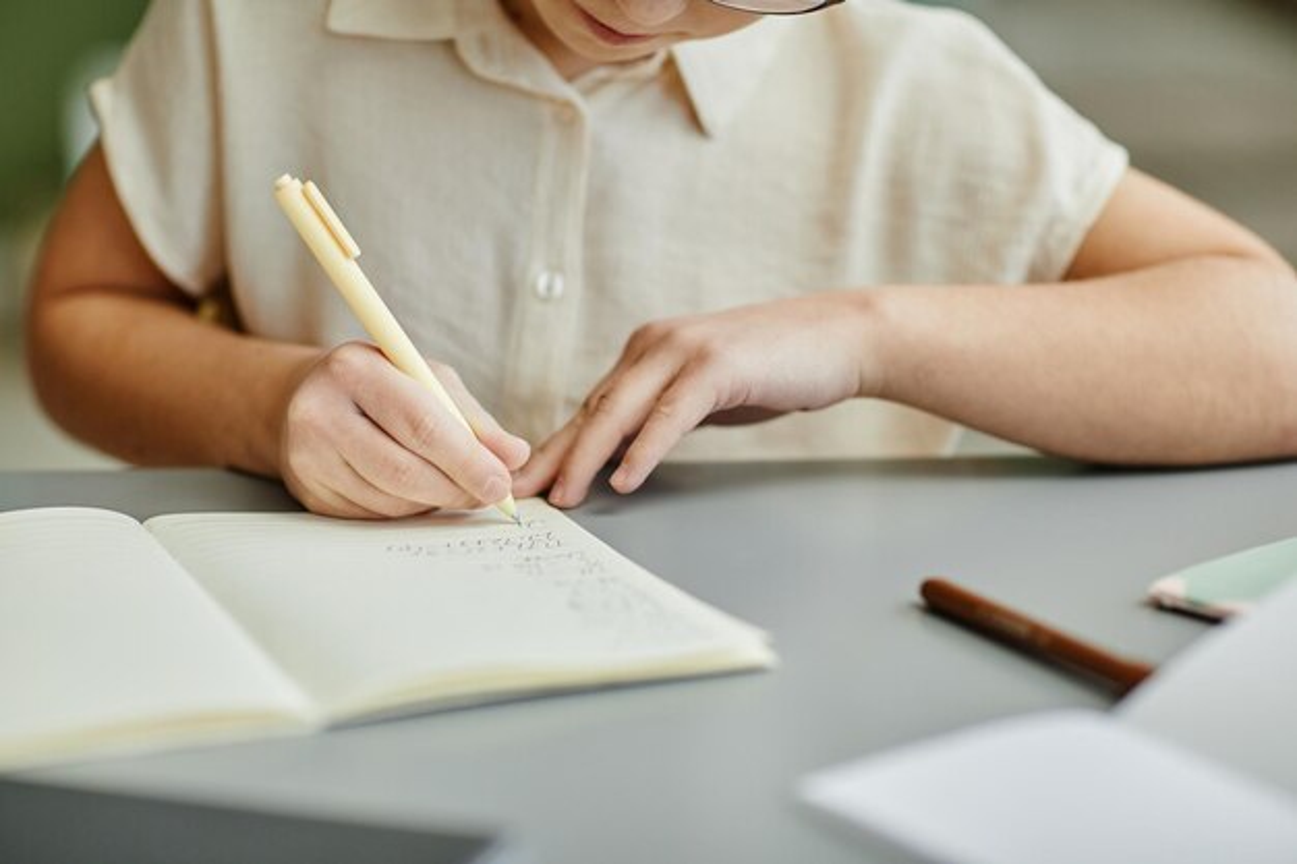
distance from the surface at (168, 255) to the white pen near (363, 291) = 29.7 centimetres
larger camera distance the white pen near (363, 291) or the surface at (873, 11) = the surface at (873, 11)
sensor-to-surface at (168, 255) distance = 107.6 centimetres
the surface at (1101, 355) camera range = 95.5 centimetres
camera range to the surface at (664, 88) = 107.2 centimetres
